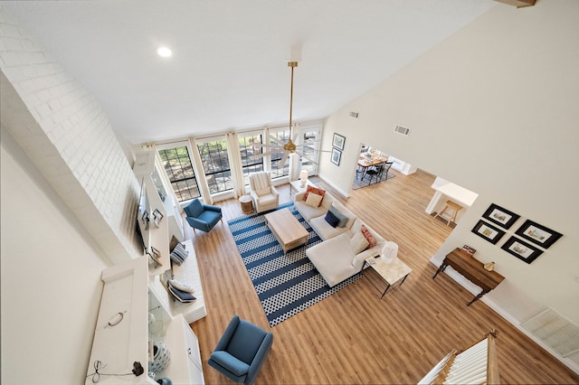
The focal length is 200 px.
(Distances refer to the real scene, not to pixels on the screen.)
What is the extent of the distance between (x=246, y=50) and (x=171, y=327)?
3729 millimetres

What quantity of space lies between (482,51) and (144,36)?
4.34m

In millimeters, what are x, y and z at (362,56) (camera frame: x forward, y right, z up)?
(3209, 1170, 2188)

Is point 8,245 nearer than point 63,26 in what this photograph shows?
Yes

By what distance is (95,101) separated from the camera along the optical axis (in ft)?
9.17

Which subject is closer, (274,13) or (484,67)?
(274,13)

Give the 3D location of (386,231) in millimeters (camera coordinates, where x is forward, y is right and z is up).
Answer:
(5316, 2589, -1048)

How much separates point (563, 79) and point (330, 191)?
5.16m

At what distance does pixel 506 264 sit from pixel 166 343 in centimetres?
531

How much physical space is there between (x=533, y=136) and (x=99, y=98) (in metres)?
5.95

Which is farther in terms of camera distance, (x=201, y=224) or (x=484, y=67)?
(x=201, y=224)

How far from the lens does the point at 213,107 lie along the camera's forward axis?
3.83 metres

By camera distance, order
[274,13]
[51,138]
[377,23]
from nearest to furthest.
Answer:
1. [51,138]
2. [274,13]
3. [377,23]

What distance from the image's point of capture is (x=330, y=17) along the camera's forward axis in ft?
7.37

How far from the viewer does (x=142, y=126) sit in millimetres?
3889

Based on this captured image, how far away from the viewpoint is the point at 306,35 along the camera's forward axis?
2.45m

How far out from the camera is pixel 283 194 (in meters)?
6.73

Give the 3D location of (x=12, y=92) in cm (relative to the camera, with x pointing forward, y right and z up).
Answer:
(132, -184, 66)

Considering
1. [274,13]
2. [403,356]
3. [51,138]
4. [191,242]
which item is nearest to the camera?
[51,138]

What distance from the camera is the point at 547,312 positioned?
3.04 metres

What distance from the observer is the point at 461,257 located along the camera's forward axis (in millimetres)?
3766

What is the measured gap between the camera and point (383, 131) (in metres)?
4.80

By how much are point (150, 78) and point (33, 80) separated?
1.20 meters
